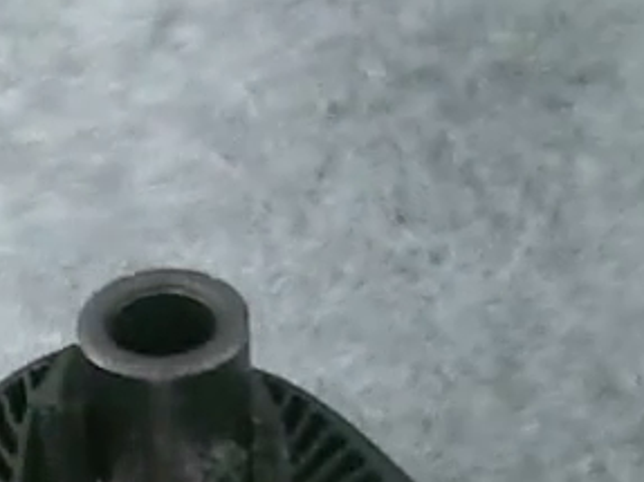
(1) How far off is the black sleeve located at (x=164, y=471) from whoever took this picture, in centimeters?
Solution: 11.7 centimeters
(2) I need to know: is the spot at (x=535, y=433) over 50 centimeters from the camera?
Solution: no
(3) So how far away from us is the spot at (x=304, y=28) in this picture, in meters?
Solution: 0.266 meters
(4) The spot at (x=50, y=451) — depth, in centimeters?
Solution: 11.5 centimeters
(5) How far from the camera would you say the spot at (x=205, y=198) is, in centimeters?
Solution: 26.2 centimeters
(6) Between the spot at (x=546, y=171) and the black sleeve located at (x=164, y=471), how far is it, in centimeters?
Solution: 16.7 centimeters
